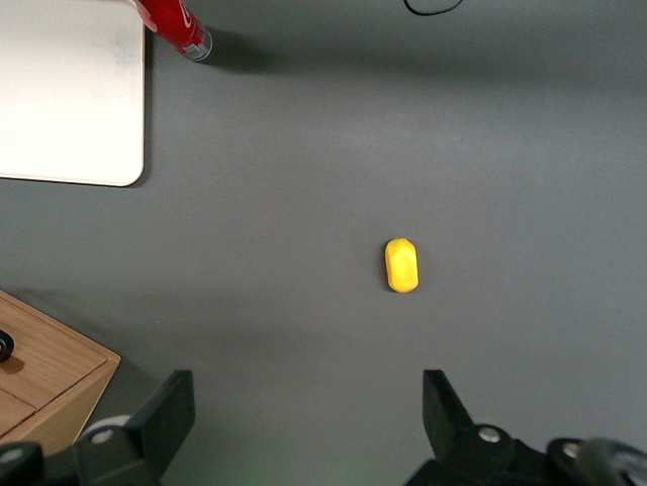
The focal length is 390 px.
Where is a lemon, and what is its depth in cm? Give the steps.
Pixel: (403, 265)
Endpoints: (399, 238), (404, 293)
Apparent span = √((404 − 399)² + (293 − 238)²) = 55 px
Actual span ≈ 8.2 cm
Distance = focal length × actual span / apparent span = 390 × 8.2 / 55 = 58.1 cm
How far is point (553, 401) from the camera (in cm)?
63.2
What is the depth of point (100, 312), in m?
0.612
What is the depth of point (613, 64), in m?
0.563
